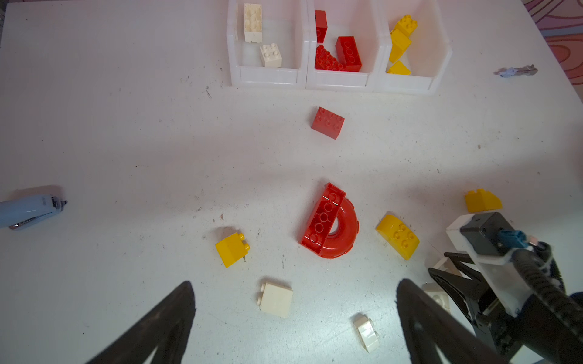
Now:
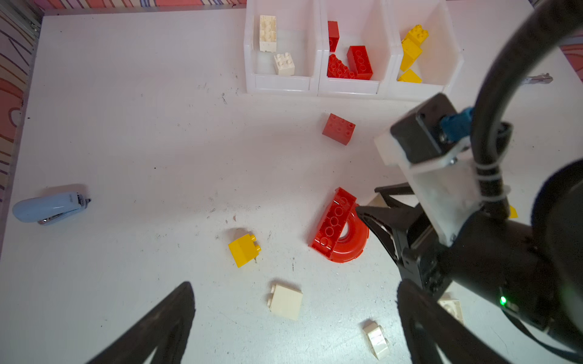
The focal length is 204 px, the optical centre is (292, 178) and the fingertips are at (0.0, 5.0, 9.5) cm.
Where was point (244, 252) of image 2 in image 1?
[232, 251]
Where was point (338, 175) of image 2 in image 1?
[327, 170]
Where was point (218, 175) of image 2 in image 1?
[204, 173]
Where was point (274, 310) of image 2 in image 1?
[264, 308]
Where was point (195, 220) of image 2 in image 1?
[180, 220]
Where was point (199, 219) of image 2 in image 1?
[184, 219]
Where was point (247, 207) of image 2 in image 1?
[234, 205]
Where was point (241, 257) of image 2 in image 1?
[229, 256]
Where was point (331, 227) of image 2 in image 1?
[321, 224]
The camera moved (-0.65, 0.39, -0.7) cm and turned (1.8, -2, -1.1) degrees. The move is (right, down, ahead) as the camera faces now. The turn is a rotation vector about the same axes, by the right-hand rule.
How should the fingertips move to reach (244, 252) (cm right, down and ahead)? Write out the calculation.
In image 1: (232, 251)
Lens distortion: small
Without the rotation = (232, 251) rotated by (-1.8, 2, 1.1) degrees = (238, 256)
Shift in x = 238 - 244 = -6 px, too small to triangulate
Depth by eye ≈ 27.0 cm
Right of the camera ≈ -6.3 cm
Down from the camera ≈ 9.1 cm
From the fingertips = (right, down, depth) - fingertips = (-6.3, 9.1, 27.0) - (0.0, 5.0, 9.5) = (-6.3, 4.1, 17.5) cm
Would the fingertips close on that exact spot? no
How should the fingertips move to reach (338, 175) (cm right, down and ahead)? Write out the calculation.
In image 1: (327, 170)
Lens distortion: small
Without the rotation = (327, 170) rotated by (-1.8, 2, 1.1) degrees = (334, 177)
Shift in x = 334 - 338 = -4 px, too small to triangulate
Depth by eye ≈ 34.4 cm
Right of the camera = (x - centre x) × depth / focal length = (338 - 292) × 34.4 / 204 = 7.8 cm
Down from the camera = (y - centre y) × depth / focal length = (175 - 178) × 34.4 / 204 = -0.5 cm
From the fingertips = (right, down, depth) - fingertips = (7.8, -0.5, 34.4) - (0.0, 5.0, 9.5) = (7.8, -5.5, 24.9) cm
Would the fingertips close on that exact spot? no
